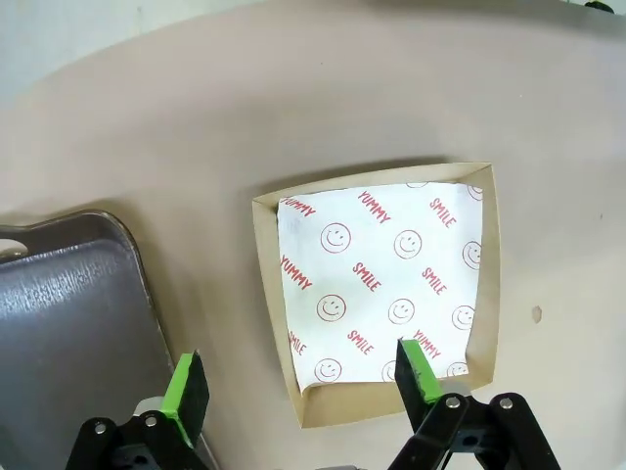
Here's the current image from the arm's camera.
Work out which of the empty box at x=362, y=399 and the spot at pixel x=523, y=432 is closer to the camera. Pretty sure it's the spot at pixel x=523, y=432.
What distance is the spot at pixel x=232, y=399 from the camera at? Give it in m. 0.227 m from the camera.
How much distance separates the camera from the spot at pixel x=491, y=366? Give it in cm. Roughly 20.2 cm from the viewpoint.
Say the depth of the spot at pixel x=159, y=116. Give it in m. Maybe 0.191 m.
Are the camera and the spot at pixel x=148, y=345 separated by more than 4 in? yes
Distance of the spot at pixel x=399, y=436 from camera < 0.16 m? no
